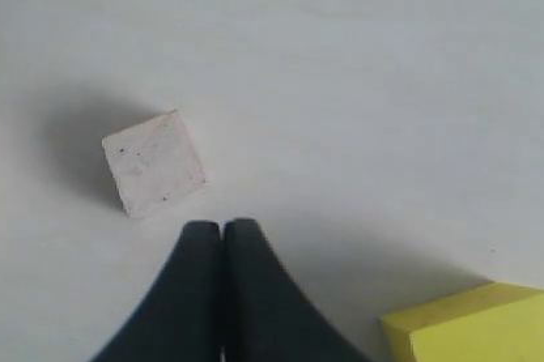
Prompt: Drawing a vertical divider line midway between the small cube at (153, 157) and the yellow cube at (491, 353), which side of it is the small cube at (153, 157) on, left or right?
Response: Left.

Prompt: Is it false or true that the small cube at (153, 157) lies on the side of the yellow cube at (491, 353) opposite the left?
Response: False.

